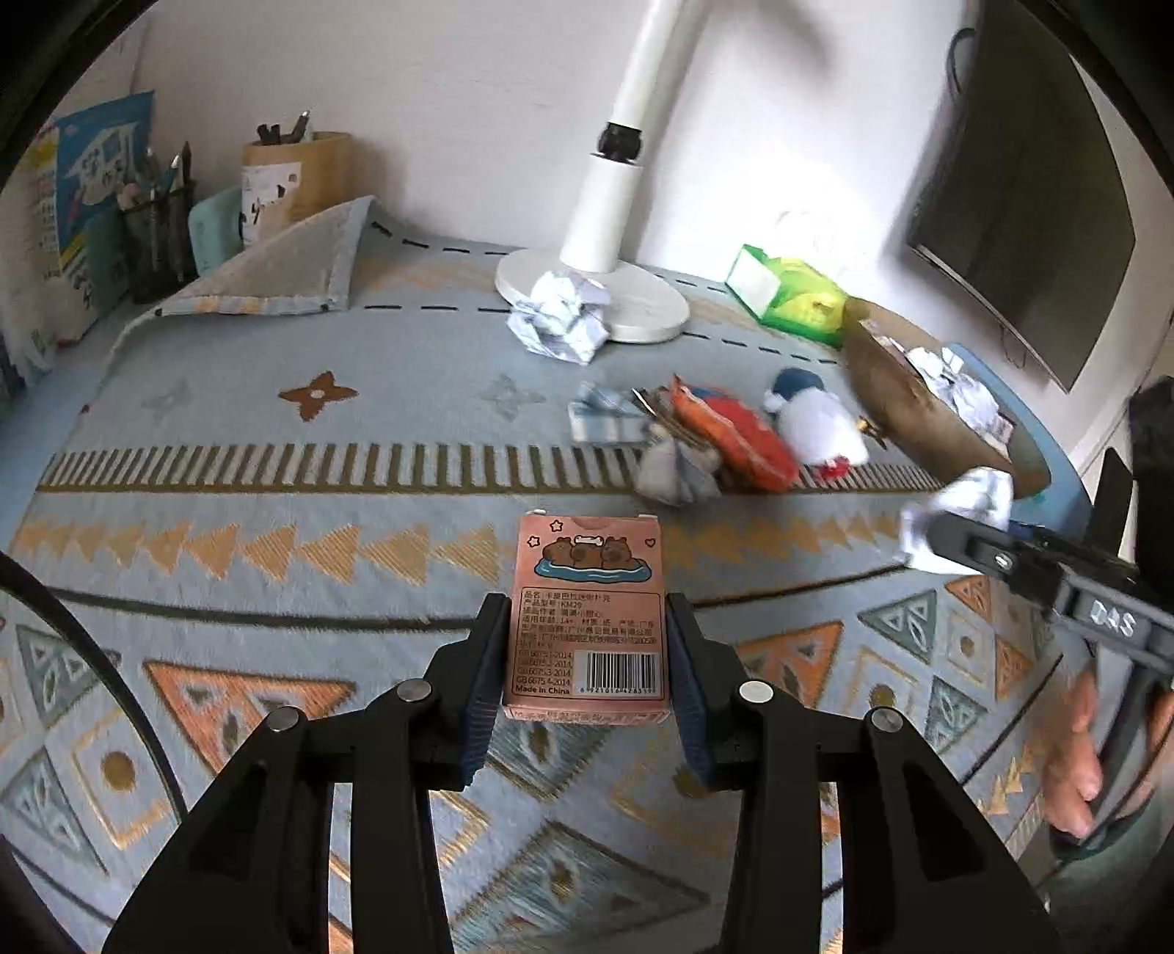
Which is the more faraway one, the pink card box @ [588, 608] or the orange snack bag @ [741, 441]? Answer in a sentence.
The orange snack bag is more distant.

Does the pink card box @ [588, 608] measure less than 2 cm from side to side? (Y/N)
N

The green tissue pack @ [792, 294] and the white plush toy @ [814, 425]: which is further from the camera? Answer in a sentence.
The green tissue pack lies farther out.

Now find how far the orange snack bag @ [741, 441] is from the white plush toy @ [814, 425]. Answer in a sentence.
My estimate is 6.3 cm.

